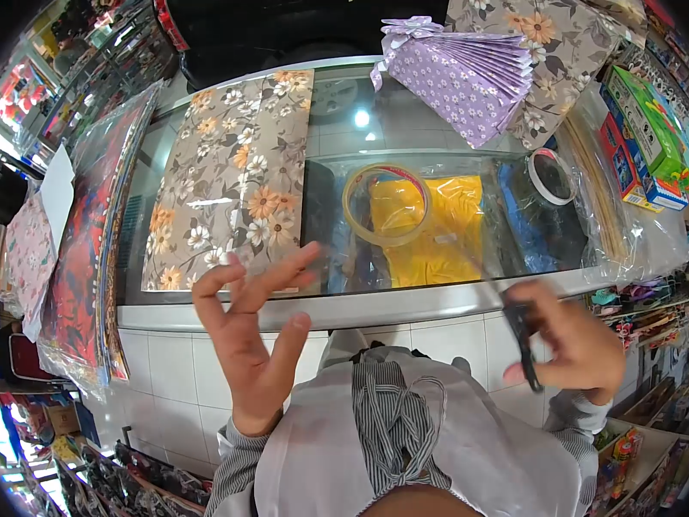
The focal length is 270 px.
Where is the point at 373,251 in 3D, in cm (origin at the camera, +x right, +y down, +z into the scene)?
(4.6, -1.2, 42.6)

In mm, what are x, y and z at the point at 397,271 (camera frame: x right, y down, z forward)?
(80, 20, 398)

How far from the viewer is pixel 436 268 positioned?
0.400 metres

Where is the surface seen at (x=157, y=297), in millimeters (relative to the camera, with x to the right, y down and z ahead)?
(-209, 41, 239)

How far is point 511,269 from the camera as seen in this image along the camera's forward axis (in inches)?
15.52

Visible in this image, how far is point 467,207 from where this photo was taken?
0.430 meters

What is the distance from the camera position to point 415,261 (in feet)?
1.340

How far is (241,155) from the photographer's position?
0.930 feet

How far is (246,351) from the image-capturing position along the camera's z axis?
0.521 ft

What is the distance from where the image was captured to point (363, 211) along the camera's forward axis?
0.446 m

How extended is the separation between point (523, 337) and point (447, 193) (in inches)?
13.03

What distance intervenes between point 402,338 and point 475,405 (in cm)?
104.1

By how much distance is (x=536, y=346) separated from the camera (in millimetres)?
197

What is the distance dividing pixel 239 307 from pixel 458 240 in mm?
366

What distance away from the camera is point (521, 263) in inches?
15.13

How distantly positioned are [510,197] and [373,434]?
0.425 metres
